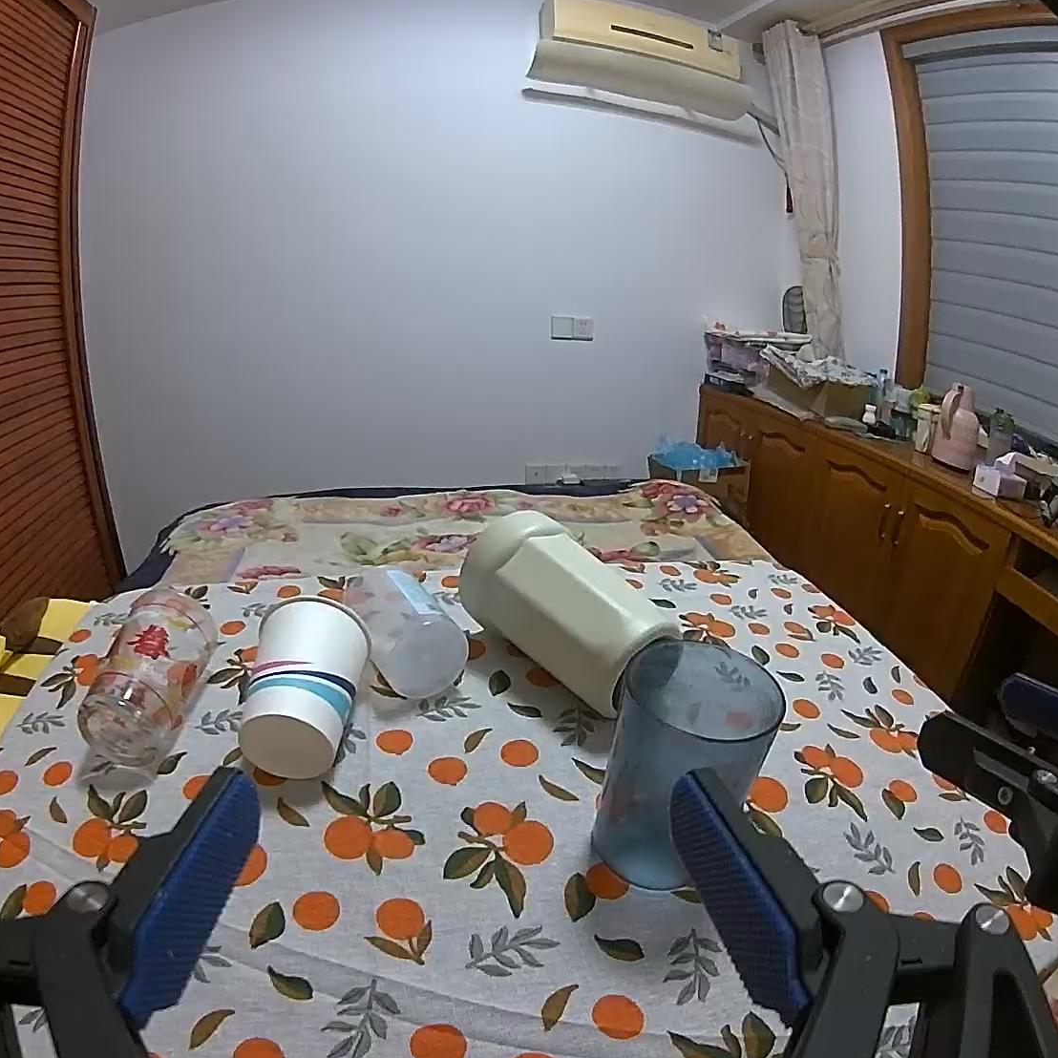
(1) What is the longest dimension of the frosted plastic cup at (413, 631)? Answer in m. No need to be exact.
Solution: Maybe 0.09 m.
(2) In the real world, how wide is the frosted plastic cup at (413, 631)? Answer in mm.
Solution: About 51 mm.
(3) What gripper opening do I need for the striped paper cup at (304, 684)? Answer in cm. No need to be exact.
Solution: About 6 cm, judging by the image.
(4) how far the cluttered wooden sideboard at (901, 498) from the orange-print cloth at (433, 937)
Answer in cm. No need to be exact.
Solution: Roughly 162 cm in a straight line.
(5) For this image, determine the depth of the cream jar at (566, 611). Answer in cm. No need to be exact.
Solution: Estimated at 33 cm.
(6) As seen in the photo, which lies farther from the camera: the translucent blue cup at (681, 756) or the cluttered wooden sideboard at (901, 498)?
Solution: The cluttered wooden sideboard, I'd say.
